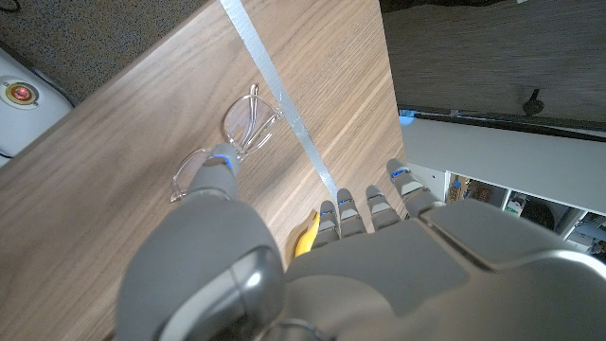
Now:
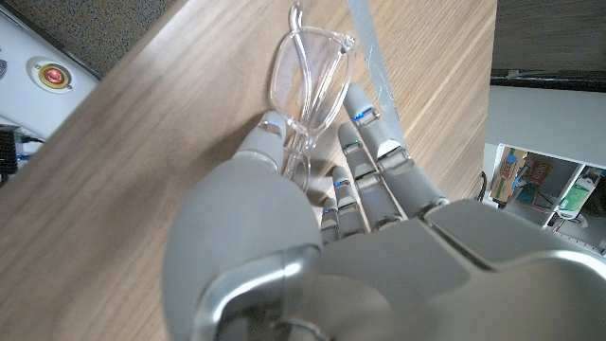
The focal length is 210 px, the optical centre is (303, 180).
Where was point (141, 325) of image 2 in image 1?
[85, 290]
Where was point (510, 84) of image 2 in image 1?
[449, 121]
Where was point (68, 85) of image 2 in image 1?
[35, 102]
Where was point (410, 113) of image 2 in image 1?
[324, 139]
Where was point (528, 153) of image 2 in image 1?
[470, 180]
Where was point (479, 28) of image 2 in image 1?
[378, 82]
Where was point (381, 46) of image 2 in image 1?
[289, 93]
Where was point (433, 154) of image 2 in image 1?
[354, 173]
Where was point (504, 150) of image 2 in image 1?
[450, 176]
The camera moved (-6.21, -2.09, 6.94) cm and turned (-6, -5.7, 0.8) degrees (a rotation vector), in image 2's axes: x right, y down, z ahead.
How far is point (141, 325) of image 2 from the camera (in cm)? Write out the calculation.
In image 1: (85, 290)
Lens distortion: small, but non-square pixels can throw off triangulation
Depth by eye ≈ 14.8 cm
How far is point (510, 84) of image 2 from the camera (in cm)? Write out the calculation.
In image 1: (449, 121)
Lens distortion: small, but non-square pixels can throw off triangulation
Depth by eye ≈ 146.6 cm
